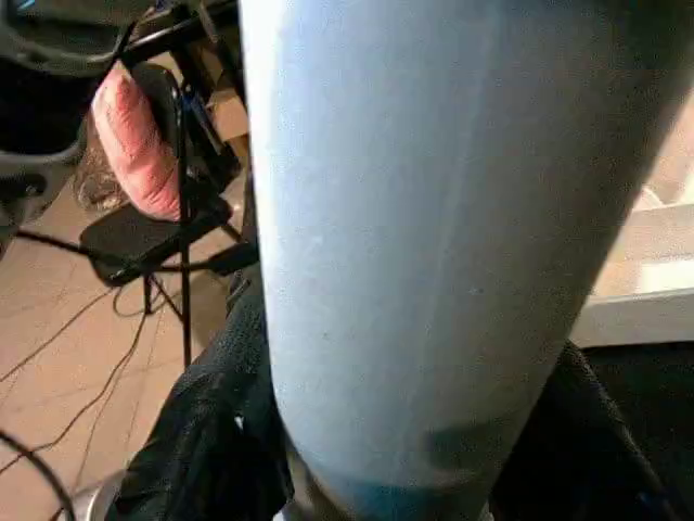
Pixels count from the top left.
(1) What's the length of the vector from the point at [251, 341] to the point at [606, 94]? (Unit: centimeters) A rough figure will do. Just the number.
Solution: 6
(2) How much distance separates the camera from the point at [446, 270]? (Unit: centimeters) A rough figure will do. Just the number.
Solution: 5
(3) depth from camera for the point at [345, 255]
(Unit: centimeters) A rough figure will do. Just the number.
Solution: 5
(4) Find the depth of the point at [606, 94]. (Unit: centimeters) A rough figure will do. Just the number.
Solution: 4
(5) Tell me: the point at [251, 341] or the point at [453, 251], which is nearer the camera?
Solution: point at [453, 251]
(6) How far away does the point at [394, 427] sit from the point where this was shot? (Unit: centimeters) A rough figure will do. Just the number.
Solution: 6
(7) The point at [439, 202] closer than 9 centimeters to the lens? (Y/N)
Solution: Y
